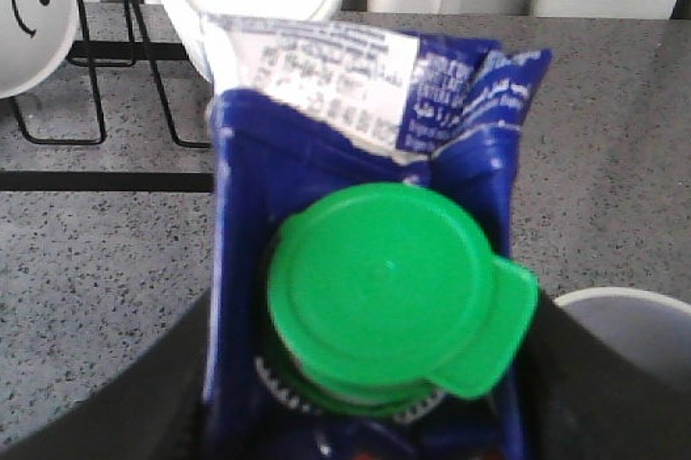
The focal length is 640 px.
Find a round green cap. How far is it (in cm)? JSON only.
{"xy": [395, 303], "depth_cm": 7.7}
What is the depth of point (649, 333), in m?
0.195
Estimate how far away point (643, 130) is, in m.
0.413
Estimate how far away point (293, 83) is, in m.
0.089
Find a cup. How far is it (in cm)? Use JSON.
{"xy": [19, 0], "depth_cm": 27.3}
